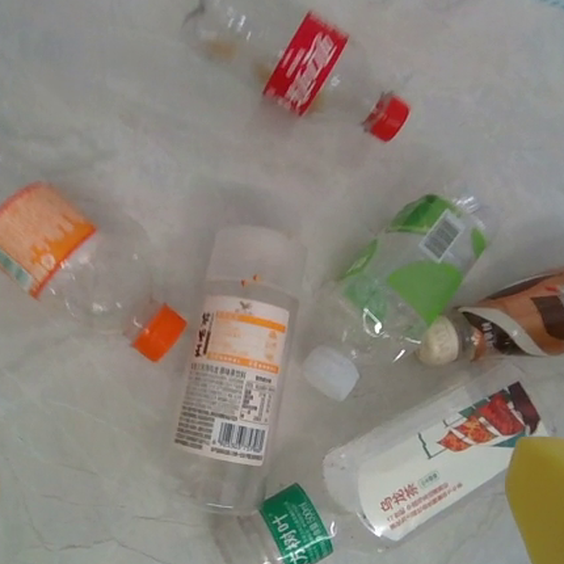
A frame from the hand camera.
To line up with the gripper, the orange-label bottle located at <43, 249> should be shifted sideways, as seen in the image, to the right.
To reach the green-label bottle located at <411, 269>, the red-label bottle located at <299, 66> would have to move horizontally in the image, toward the right.
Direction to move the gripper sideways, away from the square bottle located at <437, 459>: left.
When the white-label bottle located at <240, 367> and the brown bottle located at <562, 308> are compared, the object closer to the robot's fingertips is the white-label bottle.
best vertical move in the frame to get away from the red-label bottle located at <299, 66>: down
